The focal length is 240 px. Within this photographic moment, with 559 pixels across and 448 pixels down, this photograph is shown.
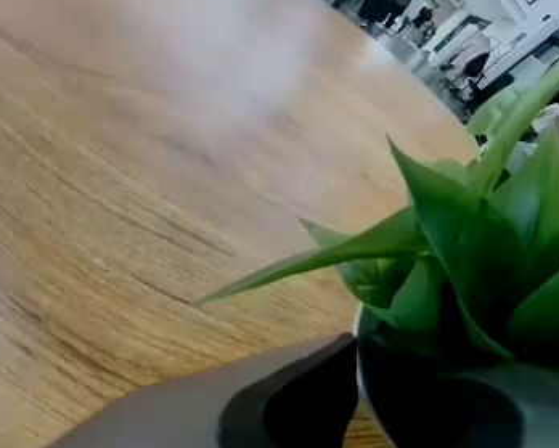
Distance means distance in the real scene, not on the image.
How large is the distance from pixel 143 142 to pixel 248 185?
0.247 feet

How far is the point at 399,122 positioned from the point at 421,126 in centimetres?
10.8

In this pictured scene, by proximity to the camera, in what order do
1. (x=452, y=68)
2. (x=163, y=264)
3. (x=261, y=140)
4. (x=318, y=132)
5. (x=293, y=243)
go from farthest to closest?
(x=452, y=68) → (x=318, y=132) → (x=261, y=140) → (x=293, y=243) → (x=163, y=264)

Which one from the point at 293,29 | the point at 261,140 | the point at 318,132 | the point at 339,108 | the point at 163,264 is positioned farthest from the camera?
the point at 293,29

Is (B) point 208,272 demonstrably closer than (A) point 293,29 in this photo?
Yes

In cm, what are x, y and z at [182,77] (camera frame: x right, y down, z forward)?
(-9.1, -12.4, 20.0)

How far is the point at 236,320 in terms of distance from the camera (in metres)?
0.127

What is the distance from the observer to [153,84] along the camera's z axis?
0.603 ft

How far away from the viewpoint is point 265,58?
0.883 ft

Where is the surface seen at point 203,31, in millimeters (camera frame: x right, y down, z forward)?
(-103, -218, 247)

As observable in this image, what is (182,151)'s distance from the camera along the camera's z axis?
0.164 meters

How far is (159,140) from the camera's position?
0.530 ft

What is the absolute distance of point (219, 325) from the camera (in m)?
0.123

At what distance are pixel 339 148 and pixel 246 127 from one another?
99 mm

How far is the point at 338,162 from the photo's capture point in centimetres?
22.8

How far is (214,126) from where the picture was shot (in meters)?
0.186

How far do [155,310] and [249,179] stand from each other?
0.101 metres

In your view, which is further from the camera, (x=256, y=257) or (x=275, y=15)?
(x=275, y=15)

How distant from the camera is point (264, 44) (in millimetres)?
286

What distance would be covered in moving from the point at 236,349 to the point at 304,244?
0.077 m

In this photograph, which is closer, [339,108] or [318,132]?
[318,132]

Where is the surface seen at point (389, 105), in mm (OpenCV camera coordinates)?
(191, -223, 384)
